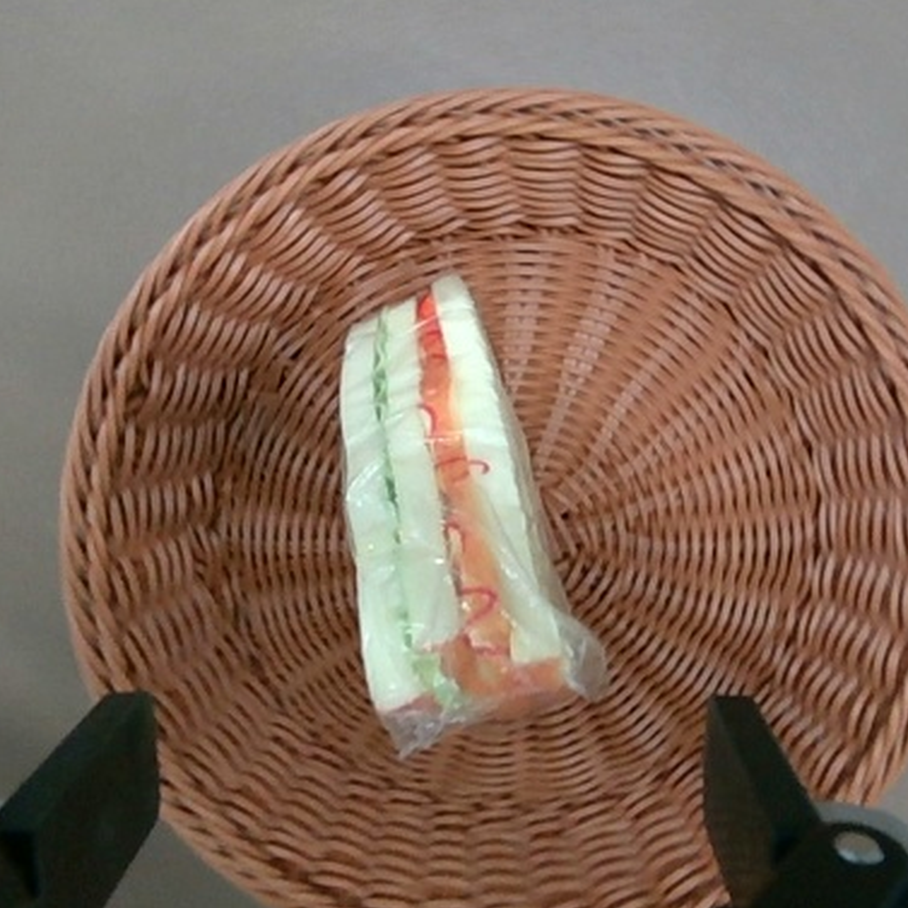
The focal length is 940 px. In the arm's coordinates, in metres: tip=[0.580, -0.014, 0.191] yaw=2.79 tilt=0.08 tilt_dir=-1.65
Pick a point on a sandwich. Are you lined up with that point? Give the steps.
Sandwich: at (446, 519)
Going straight down, the gripper lands at: (462, 598)
Offset right in the picture ~ -0.005 m
Offset up in the picture ~ 0.016 m
Picture right, in the arm's axes = (cos(yaw), sin(yaw)) = (cos(2.79), sin(2.79)) = (-0.939, 0.344)
Picture up, in the arm's axes = (-sin(yaw), cos(yaw)) = (-0.344, -0.939)
Move = offset right * picture right + offset up * picture up = -0.005 * (-0.939, 0.344) + 0.016 * (-0.344, -0.939) = (-0.001, -0.017) m
Goal = tip + move = (0.580, -0.014) + (-0.001, -0.017) = (0.579, -0.031) m
Length of the move = sqrt((-0.001)**2 + (-0.017)**2) = 0.017 m
Lined up (within 0.02 m)? 0.017 < 0.02, so yes
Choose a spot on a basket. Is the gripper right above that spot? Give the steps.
Basket: at (791, 519)
Going straight down, the gripper lands at: (462, 598)
Offset right in the picture ~ 0.112 m
Offset up in the picture ~ -0.004 m
Picture right, in the arm's axes = (cos(yaw), sin(yaw)) = (cos(2.79), sin(2.79)) = (-0.939, 0.344)
Picture up, in the arm's axes = (-sin(yaw), cos(yaw)) = (-0.344, -0.939)
Move = offset right * picture right + offset up * picture up = 0.112 * (-0.939, 0.344) + (-0.004) * (-0.344, -0.939) = (-0.104, 0.042) m
Goal = tip + move = (0.580, -0.014) + (-0.104, 0.042) = (0.476, 0.028) m
Length of the move = sqrt((-0.104)**2 + 0.042**2) = 0.112 m
Lined up (within 0.02 m)? 0.112 >= 0.02, so no
